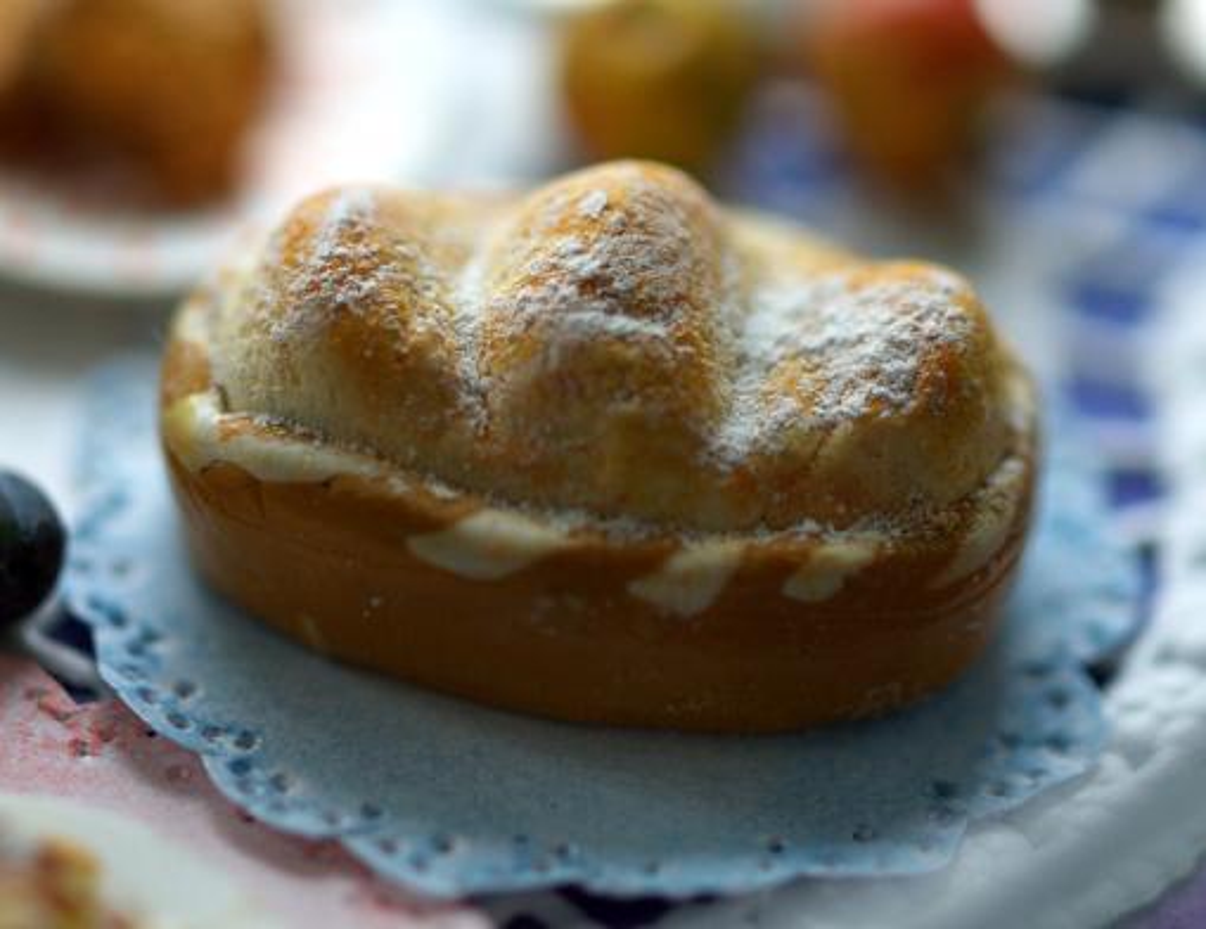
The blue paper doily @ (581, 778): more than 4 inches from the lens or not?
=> no
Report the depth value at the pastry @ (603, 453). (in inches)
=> 2.1 inches
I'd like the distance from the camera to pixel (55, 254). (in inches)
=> 2.8 inches
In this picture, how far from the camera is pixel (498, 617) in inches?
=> 2.2 inches
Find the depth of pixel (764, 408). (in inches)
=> 2.2 inches
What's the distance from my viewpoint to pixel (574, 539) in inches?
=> 2.1 inches
